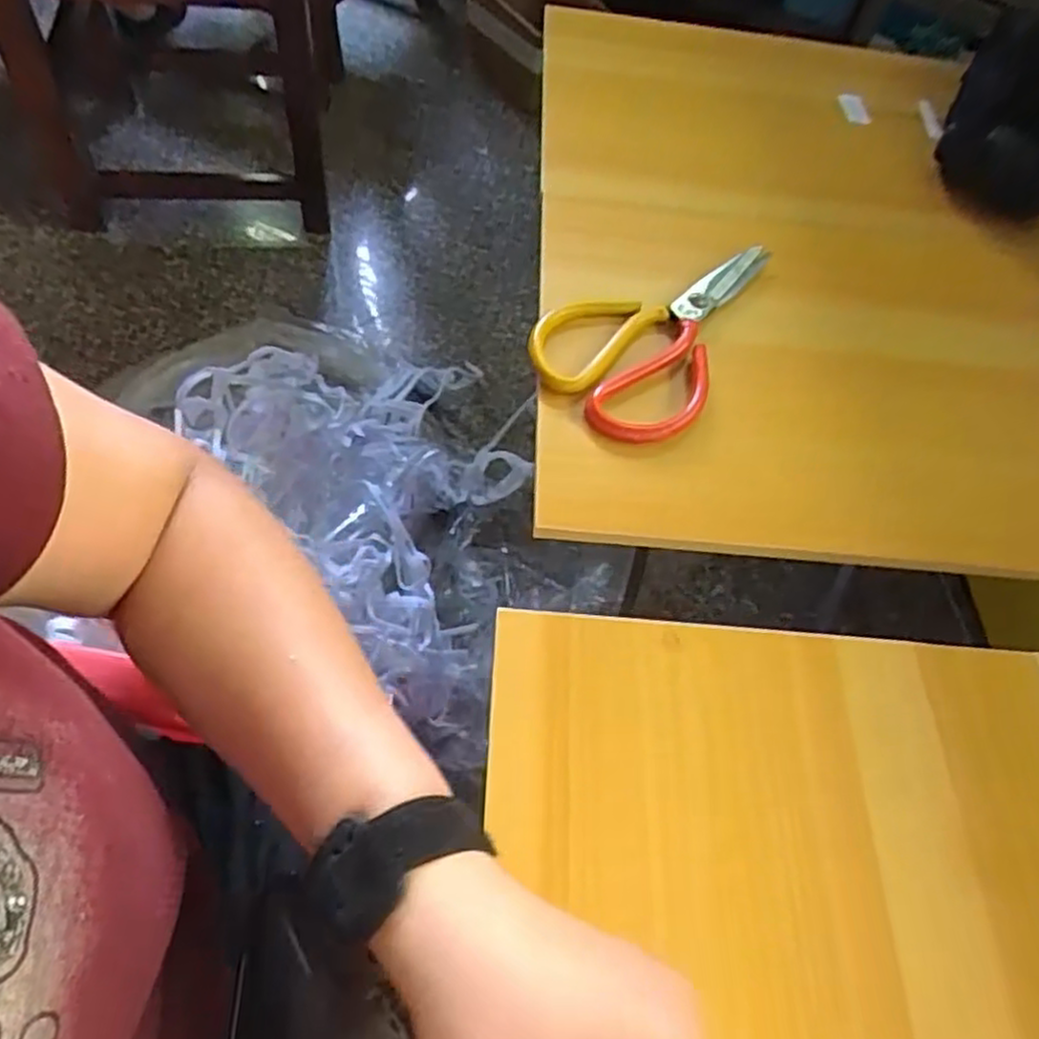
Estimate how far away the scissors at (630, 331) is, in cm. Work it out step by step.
Edge pixels: (528, 338), (768, 261)
Physical span across the line of sight: about 16.9 cm
Apparent span = sqrt((768 - 528)^2 + (338 - 261)^2) = 252 px
Focal length: about 750 px
Depth = focal length * physical span / apparent span = 750 * 16.9 / 252 = 50.3 cm
